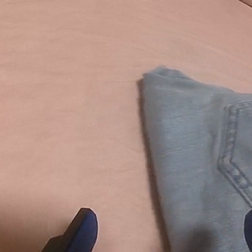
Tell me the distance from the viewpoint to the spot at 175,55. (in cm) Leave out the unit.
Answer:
28.5
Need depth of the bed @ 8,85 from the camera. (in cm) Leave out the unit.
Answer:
19.4
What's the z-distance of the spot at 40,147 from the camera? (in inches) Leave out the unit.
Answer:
6.9
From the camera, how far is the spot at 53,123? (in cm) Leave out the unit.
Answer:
18.8
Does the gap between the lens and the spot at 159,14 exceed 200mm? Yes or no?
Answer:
Yes
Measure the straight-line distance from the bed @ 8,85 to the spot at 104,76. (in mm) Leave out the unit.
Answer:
87
